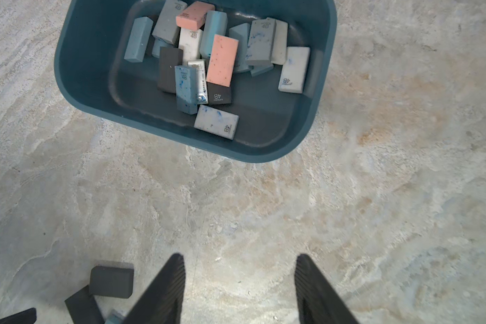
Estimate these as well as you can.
Question: Relative to the hand, does the dark teal storage box near (x=96, y=44) fall on the left or right?
Answer: left

Question: How much reach is still needed along the approach axis to get level with the dark teal storage box near (x=96, y=44)?
Answer: 0.203 meters

